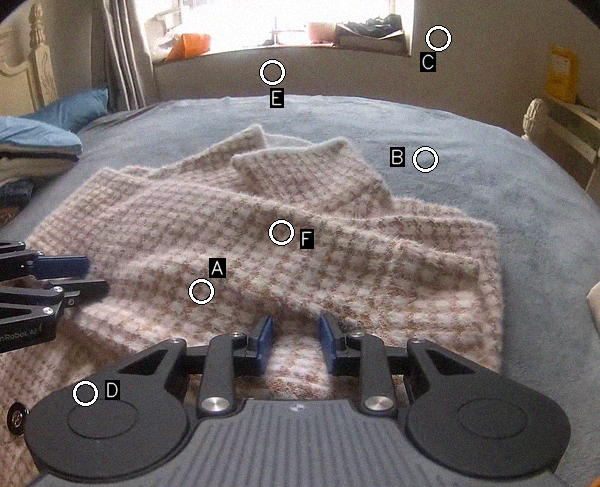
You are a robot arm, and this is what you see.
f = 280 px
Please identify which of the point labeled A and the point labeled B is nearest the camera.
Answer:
point labeled A
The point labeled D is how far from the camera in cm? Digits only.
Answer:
4.9
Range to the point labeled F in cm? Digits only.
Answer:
16.1
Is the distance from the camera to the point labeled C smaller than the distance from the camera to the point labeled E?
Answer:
yes
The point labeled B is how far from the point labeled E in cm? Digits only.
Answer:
120.4
